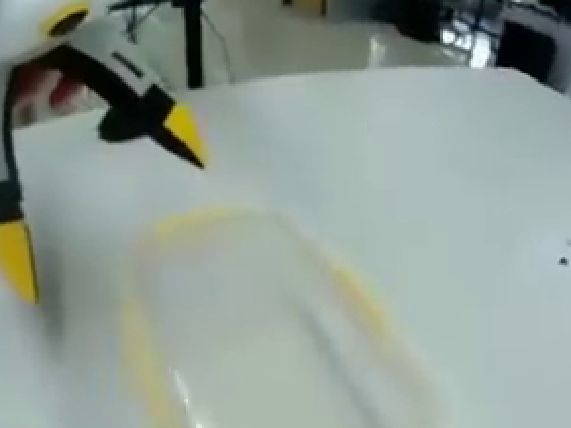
Q: Depth check: which is nearer the camera, point [423, 29] or point [349, 325]?
A: Point [349, 325]
Q: Depth check: which is nearer the camera, point [345, 312] or point [482, 149]?
A: Point [345, 312]
Q: Depth check: which is nearer the camera, point [162, 304] or point [223, 412]?
A: Point [223, 412]
